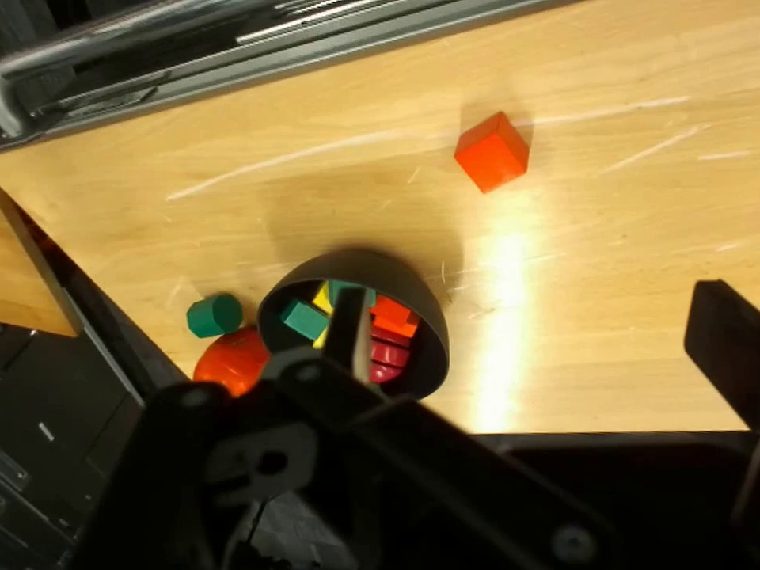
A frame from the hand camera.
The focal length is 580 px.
If the green block located at <214, 314> were mistakenly moved to exactly where the red-orange block located at <492, 154> is, would it shift to the left or right?
A) right
B) left
=> A)
For the slowest grab of the apple, should the gripper parked at the right or left edge of the picture be used?
A) left
B) right
=> B)
If this photo were flipped left-to-right, on which side would the apple appear, left or right?
A) left
B) right
=> B)
If the photo is rotated 180 degrees, on which side of the red-orange block located at <492, 154> does the green block located at <214, 314> appear, left or right?
A) right
B) left
=> A)
If a lamp at the camera lit two equally pale objects, which would get less light, the green block located at <214, 314> or the red-orange block located at <492, 154>?
A) the red-orange block
B) the green block
=> B)
Would it be a mistake to say the red-orange block located at <492, 154> is farther from the camera than the green block located at <214, 314>?
A) no
B) yes
=> B)
